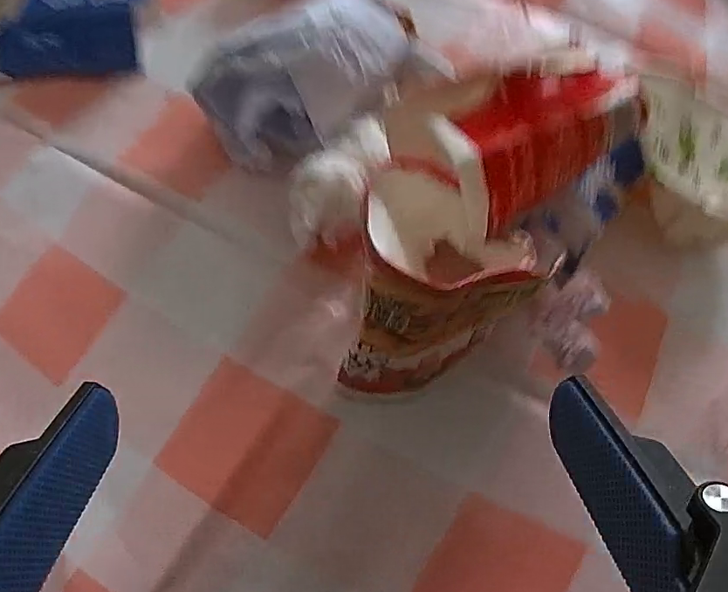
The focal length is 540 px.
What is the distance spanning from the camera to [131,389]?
183 mm

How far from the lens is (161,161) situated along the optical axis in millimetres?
226

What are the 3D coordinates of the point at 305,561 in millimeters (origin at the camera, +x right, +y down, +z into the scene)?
(-19, 92, 169)

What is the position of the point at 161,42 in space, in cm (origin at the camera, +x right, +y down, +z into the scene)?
(-11.1, -13.8, 25.8)

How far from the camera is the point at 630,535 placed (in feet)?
0.248

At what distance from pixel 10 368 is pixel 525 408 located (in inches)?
7.99

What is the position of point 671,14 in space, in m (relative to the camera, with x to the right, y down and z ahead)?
(0.275, -0.236, 0.367)

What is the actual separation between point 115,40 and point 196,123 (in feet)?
0.214

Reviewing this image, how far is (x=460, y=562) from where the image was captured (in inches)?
6.97

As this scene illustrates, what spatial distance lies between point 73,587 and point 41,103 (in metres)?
0.227

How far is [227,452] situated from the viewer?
18.0 centimetres

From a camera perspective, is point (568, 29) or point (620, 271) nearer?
point (620, 271)

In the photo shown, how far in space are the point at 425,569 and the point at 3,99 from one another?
0.974 ft

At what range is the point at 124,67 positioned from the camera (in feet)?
0.788

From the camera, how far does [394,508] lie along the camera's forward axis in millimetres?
182

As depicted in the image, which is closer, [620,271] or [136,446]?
[136,446]

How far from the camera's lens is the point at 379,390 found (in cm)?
19.3

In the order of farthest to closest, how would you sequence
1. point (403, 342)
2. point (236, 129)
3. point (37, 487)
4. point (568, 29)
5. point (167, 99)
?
1. point (568, 29)
2. point (167, 99)
3. point (236, 129)
4. point (403, 342)
5. point (37, 487)

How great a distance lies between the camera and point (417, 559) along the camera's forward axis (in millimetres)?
175

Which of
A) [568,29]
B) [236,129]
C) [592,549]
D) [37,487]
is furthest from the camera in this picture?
[568,29]

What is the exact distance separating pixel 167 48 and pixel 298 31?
3.76 inches

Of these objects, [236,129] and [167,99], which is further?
[167,99]

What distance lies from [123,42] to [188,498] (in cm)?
21.5
